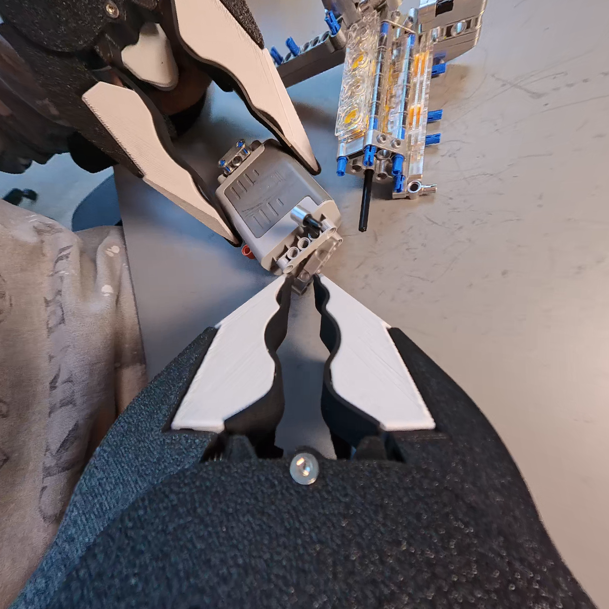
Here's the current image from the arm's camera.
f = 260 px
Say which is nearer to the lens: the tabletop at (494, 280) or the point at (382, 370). the point at (382, 370)
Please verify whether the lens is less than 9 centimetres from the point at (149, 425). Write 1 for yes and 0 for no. 1
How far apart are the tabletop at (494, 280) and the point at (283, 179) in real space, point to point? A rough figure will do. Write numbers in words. thirteen centimetres
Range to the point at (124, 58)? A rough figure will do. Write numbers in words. fourteen centimetres
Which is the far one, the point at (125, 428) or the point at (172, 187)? the point at (172, 187)
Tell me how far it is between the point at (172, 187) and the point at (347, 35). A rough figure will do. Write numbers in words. thirteen centimetres
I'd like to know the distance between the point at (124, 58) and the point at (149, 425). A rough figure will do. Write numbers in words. eighteen centimetres
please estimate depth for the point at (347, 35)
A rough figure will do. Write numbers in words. fifteen centimetres
